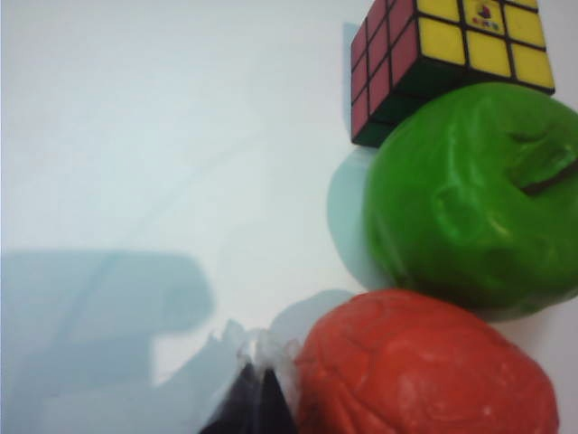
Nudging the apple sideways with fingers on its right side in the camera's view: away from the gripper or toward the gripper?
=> toward the gripper
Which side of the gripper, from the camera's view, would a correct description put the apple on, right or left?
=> right
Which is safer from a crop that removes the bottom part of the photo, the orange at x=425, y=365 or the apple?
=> the apple
